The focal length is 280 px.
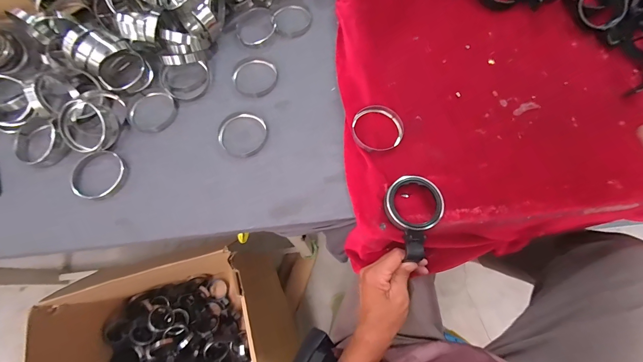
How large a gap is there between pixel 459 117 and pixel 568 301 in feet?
1.233

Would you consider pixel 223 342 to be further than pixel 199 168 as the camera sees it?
Yes

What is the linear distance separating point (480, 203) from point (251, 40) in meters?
0.439

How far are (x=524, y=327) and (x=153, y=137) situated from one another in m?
0.702

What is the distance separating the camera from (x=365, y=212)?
1.242 feet

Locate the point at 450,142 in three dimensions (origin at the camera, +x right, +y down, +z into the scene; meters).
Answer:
(0.184, -0.055, 0.406)

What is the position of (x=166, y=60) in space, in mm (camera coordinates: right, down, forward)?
(-233, -181, 428)

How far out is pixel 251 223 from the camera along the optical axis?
393mm

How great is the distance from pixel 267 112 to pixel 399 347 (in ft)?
1.286

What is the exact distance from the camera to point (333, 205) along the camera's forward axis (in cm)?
39.7

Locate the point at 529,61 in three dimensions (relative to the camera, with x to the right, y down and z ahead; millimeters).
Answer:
(333, -193, 457)

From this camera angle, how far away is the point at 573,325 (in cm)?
47.0

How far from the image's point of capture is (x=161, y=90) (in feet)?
1.482

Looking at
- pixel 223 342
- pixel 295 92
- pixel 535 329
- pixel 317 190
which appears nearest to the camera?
pixel 317 190

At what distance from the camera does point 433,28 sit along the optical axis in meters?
0.479

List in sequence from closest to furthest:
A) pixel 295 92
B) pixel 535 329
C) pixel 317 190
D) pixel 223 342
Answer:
pixel 317 190, pixel 295 92, pixel 535 329, pixel 223 342

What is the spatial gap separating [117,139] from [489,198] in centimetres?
53.5

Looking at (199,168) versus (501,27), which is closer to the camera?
(199,168)

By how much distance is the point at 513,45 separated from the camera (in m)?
0.464

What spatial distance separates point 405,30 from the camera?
48.5 cm

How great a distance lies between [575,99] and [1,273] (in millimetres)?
1518

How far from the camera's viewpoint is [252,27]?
0.489 meters

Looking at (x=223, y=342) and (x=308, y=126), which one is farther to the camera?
(x=223, y=342)
